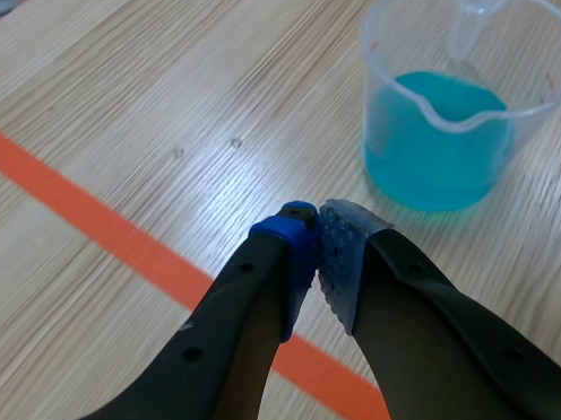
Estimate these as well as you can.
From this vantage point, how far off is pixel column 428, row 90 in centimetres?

25.1

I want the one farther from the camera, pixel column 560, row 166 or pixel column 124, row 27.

pixel column 124, row 27

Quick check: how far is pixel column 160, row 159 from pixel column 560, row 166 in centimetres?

23.7

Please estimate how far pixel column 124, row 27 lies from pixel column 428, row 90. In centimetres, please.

22.7

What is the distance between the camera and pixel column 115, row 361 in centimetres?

21.4

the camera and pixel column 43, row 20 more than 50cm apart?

No

